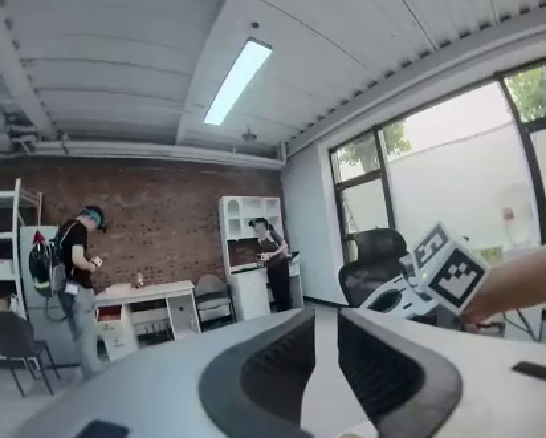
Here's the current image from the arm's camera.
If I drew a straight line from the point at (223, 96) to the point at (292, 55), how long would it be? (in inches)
Approximately 30.7 in.
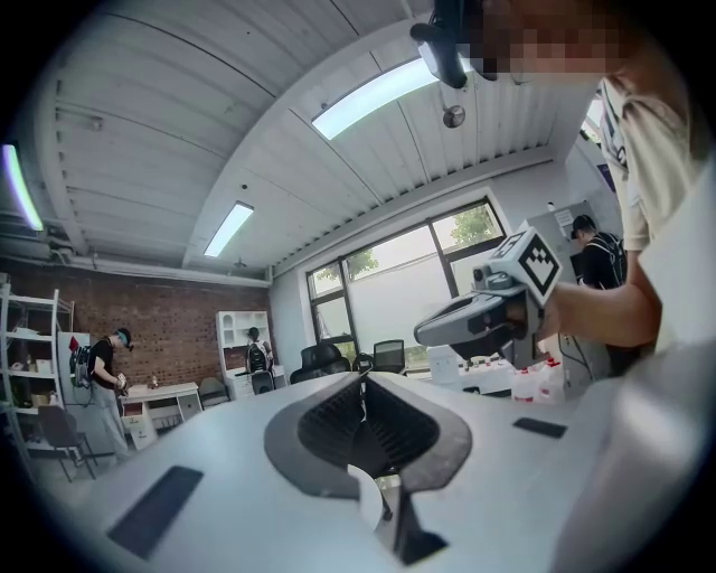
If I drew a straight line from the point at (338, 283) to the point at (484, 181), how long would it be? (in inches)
Approximately 114.6 in.
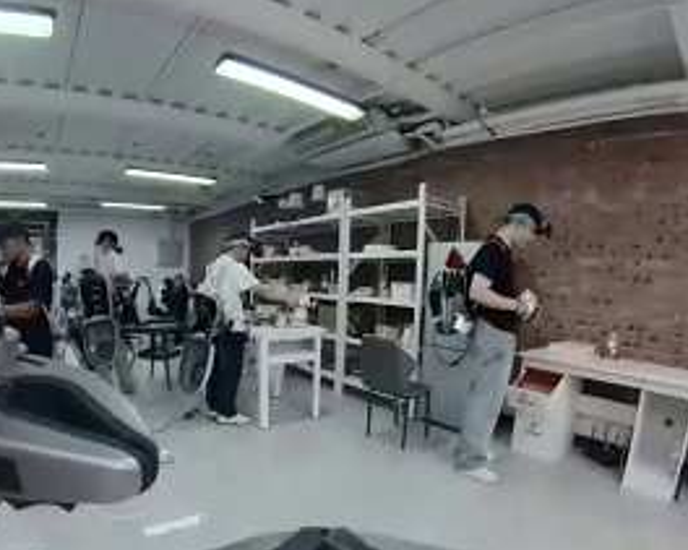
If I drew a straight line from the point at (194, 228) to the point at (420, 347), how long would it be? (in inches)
Approximately 177.6 in.
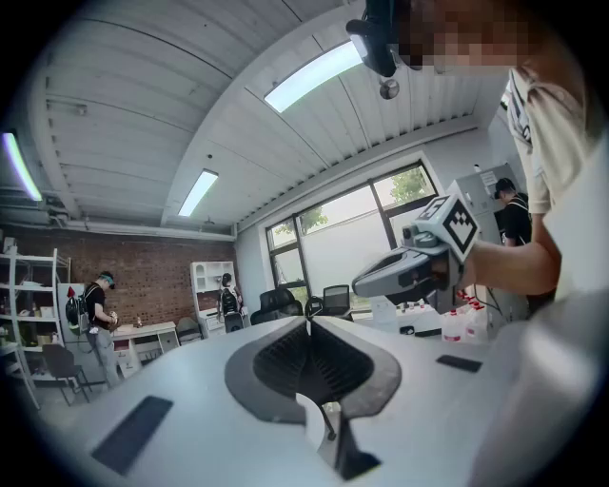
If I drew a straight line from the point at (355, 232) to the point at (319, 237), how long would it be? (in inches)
Approximately 28.9 in.
